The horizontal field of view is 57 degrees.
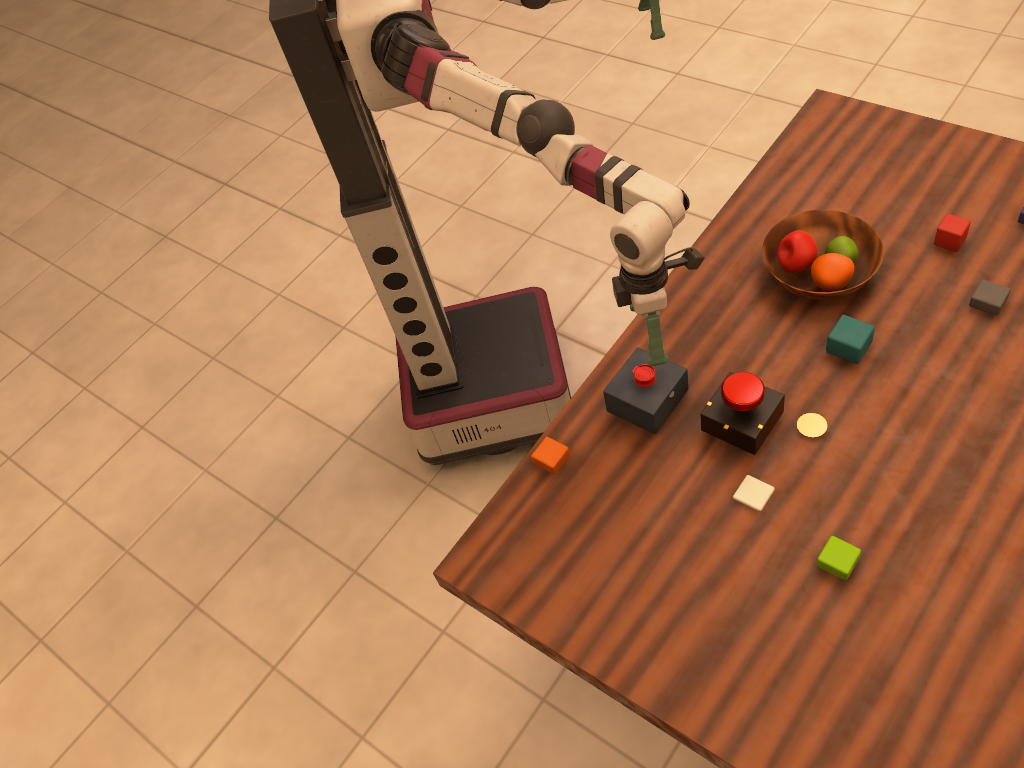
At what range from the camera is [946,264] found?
1.72 meters

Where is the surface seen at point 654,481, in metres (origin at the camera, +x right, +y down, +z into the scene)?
(0.234, 0.160, 1.563)

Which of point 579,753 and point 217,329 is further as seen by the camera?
point 217,329

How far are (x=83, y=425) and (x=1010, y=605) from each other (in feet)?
8.40

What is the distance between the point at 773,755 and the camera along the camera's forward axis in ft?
4.20

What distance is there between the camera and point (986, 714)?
1262mm

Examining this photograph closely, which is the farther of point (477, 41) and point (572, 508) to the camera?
point (477, 41)

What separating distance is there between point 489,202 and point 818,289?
1.65m

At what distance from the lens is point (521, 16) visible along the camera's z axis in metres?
3.82

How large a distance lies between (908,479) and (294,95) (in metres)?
3.02

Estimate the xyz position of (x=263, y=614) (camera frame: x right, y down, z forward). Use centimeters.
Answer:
(-62.9, 58.3, 240.9)

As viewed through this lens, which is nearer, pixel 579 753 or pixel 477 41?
pixel 579 753

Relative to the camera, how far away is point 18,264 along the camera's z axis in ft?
11.30

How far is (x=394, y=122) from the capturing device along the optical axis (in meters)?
3.55

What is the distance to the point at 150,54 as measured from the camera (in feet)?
13.65

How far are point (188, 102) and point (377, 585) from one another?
2.43m

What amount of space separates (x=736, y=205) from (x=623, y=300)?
0.63 metres

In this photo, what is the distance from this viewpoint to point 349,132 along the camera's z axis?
1.80 meters

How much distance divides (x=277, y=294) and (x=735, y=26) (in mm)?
1942

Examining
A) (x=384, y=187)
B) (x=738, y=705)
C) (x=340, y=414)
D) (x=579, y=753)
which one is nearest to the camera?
(x=738, y=705)

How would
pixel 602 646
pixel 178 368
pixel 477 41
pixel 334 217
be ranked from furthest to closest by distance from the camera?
1. pixel 477 41
2. pixel 334 217
3. pixel 178 368
4. pixel 602 646

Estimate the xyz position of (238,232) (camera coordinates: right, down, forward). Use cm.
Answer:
(-95.6, -53.0, 332.8)

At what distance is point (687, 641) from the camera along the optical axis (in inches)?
54.86
